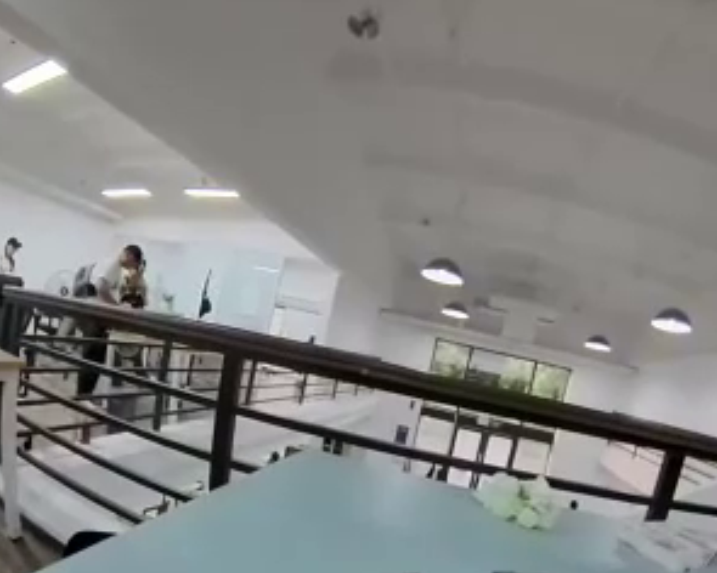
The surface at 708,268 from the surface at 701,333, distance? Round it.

~1.0 meters

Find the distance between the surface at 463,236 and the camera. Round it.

~5.3 meters

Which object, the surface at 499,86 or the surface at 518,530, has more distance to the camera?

the surface at 499,86

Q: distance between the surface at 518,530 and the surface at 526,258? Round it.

~5.2 meters

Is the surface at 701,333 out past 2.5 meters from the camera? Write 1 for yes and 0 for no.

1

